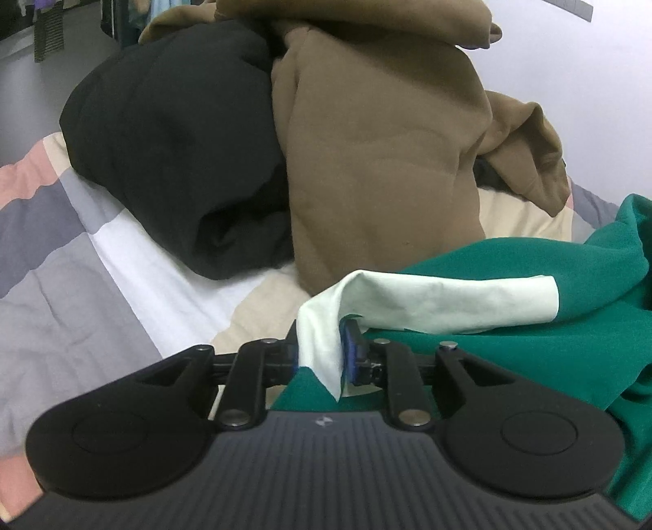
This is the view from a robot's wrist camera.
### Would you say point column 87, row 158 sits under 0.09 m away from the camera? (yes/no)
No.

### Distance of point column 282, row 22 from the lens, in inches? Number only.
8.5

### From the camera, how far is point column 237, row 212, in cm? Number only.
18.8

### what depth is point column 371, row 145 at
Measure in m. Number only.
0.178

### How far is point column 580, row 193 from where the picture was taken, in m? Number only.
0.331

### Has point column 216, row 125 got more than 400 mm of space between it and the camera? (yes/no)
No.

